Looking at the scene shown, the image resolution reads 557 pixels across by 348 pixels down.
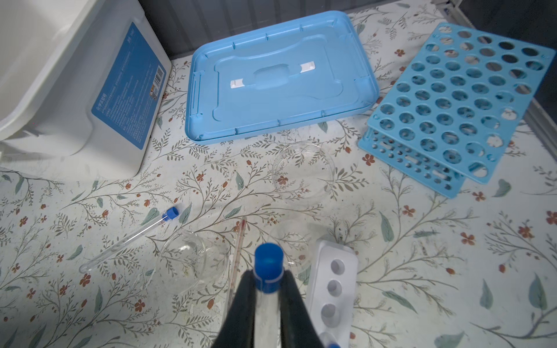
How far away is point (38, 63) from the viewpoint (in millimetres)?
364

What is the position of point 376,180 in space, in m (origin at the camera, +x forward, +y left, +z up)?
(0.270, -0.149, -0.014)

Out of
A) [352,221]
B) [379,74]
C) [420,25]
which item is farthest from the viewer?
[420,25]

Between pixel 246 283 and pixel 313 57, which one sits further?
pixel 313 57

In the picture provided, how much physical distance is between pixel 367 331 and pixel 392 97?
258 mm

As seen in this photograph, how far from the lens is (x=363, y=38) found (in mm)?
379

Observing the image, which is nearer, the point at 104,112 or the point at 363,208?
the point at 363,208

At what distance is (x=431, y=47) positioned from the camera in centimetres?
27.4

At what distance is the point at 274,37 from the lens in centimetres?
42.1

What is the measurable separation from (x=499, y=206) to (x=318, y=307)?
24.5cm

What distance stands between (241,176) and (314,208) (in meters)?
0.120

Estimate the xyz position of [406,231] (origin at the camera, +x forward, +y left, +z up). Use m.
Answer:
(0.240, -0.170, -0.071)

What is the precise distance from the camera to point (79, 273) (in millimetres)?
297

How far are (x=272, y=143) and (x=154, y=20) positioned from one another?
0.392 m

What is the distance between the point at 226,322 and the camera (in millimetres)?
64

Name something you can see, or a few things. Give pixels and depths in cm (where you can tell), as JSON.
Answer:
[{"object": "blue lid", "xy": [280, 78], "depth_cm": 37.1}, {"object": "held test tube", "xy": [268, 260], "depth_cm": 8.1}, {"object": "round clear dish", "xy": [304, 173]}, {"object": "open white tub", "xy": [60, 90], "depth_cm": 22.4}, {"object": "sky-blue rack", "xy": [461, 99], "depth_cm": 24.0}]

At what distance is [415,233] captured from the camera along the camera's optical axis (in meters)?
0.237

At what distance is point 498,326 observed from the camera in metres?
0.193
